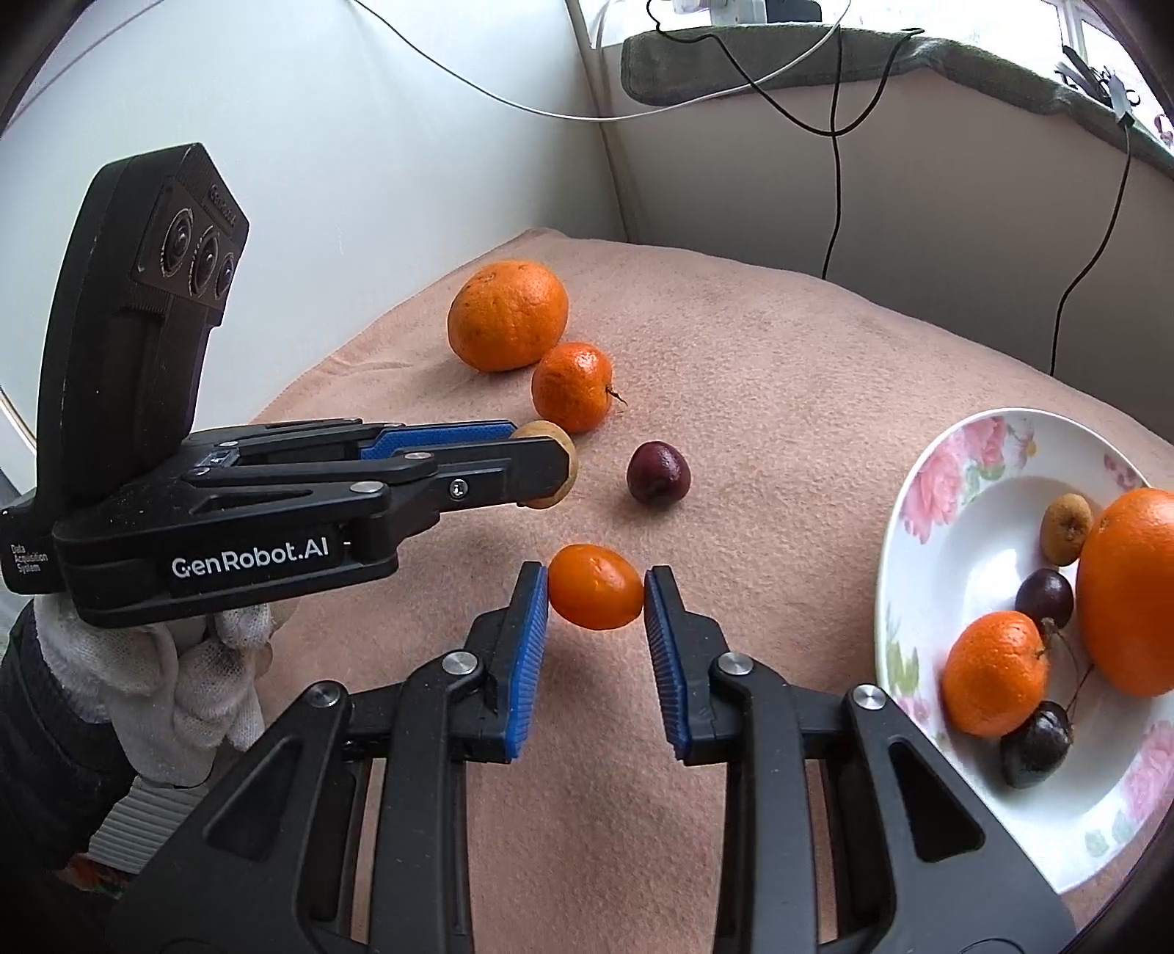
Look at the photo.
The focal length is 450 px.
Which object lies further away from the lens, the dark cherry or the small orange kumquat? the dark cherry
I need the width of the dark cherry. about 2.5 cm
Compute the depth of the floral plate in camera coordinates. about 11.5 cm
